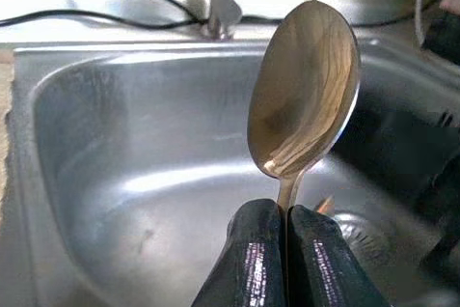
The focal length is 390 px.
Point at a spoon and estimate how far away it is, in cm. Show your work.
Location: (305, 93)
Edges: (277, 177), (333, 9)
Apparent size = sqrt((333 - 277)**2 + (177 - 9)**2) = 177 px
Physical size ~ 5.5 cm
Distance = focal length * physical size / apparent size = 390 * 5.5 / 177 = 12.1 cm
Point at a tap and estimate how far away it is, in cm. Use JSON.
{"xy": [226, 13], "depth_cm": 44.7}
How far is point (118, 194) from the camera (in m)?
0.468
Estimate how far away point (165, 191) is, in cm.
50.8
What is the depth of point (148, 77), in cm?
43.5
